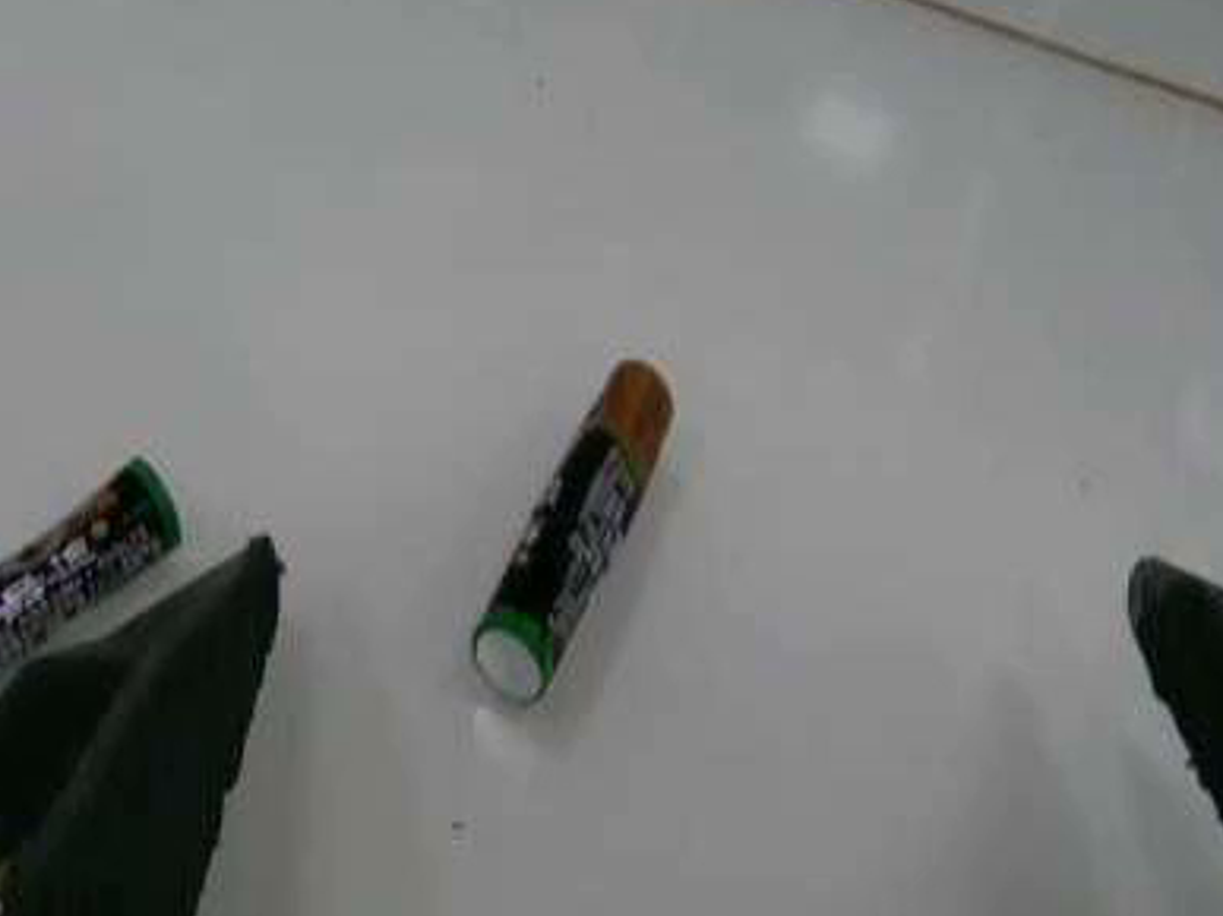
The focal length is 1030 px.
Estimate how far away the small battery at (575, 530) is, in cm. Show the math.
Physical span ≈ 4.1 cm
Edges: (493, 691), (656, 373)
Apparent span = √((656 - 493)² + (691 - 373)²) = 357 px
Depth = focal length × physical span / apparent span = 1030 × 4.1 / 357 = 11.8 cm
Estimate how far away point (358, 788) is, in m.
0.10
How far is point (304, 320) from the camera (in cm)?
14.0
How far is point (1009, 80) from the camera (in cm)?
20.3
